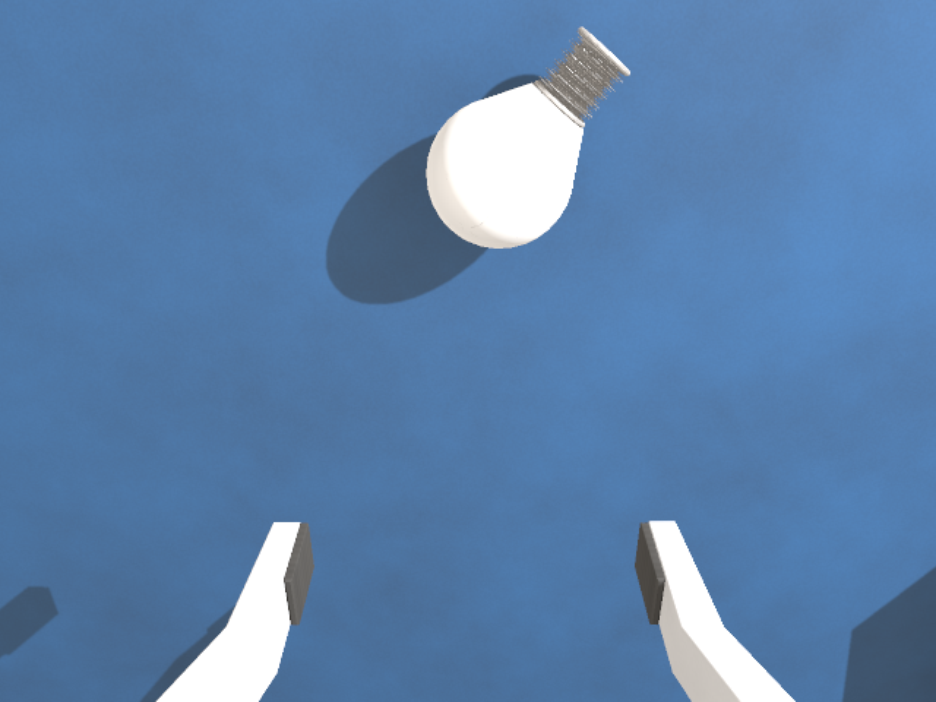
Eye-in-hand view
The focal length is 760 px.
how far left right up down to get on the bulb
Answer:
Right: 10 mm, then up: 65 mm.
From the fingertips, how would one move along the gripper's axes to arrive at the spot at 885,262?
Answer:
Right: 121 mm, then up: 25 mm, then forward: 93 mm.
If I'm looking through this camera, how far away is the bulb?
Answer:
About 177 mm.
